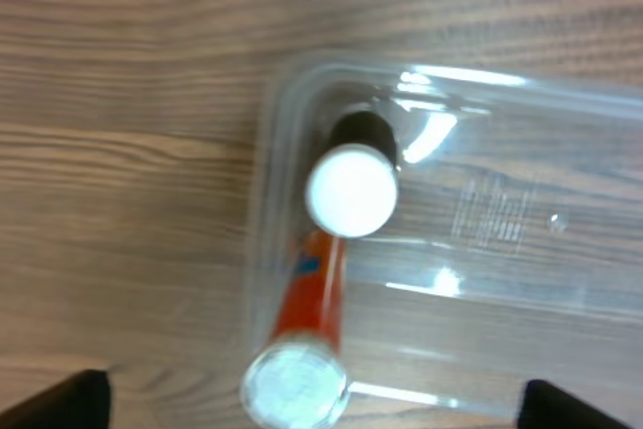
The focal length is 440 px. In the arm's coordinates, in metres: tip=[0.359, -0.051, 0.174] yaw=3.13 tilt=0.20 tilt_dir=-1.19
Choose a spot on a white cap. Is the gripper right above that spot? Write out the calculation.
White cap: pixel (352, 187)
Where the gripper would land: (334, 219)
Error right in the picture: about 0.009 m
Error up in the picture: about 0.036 m
Picture right, in the arm's axes = (cos(yaw), sin(yaw)) = (cos(3.13), sin(3.13)) = (-1.000, 0.012)
Picture up, in the arm's axes = (-sin(yaw), cos(yaw)) = (-0.012, -1.000)
Move = error right * picture right + error up * picture up = 0.009 * (-1.000, 0.012) + 0.036 * (-0.012, -1.000) = (-0.009, -0.036) m
Goal = tip + move = (0.359, -0.051) + (-0.009, -0.036) = (0.350, -0.087) m
Distance to move = sqrt((-0.009)^2 + (-0.036)^2) = 0.037 m
Lined up (within 0.02 m)? 0.037 >= 0.02, so no
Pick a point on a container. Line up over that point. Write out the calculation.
Container: pixel (544, 269)
Where the gripper would land: (334, 219)
Error right in the picture: about 0.128 m
Error up in the picture: about -0.029 m
Picture right, in the arm's axes = (cos(yaw), sin(yaw)) = (cos(3.13), sin(3.13)) = (-1.000, 0.012)
Picture up, in the arm's axes = (-sin(yaw), cos(yaw)) = (-0.012, -1.000)
Move = error right * picture right + error up * picture up = 0.128 * (-1.000, 0.012) + (-0.029) * (-0.012, -1.000) = (-0.128, 0.031) m
Goal = tip + move = (0.359, -0.051) + (-0.128, 0.031) = (0.231, -0.020) m
Distance to move = sqrt((-0.128)^2 + 0.031^2) = 0.132 m
Lined up already (within 0.02 m)? 0.132 >= 0.02, so no
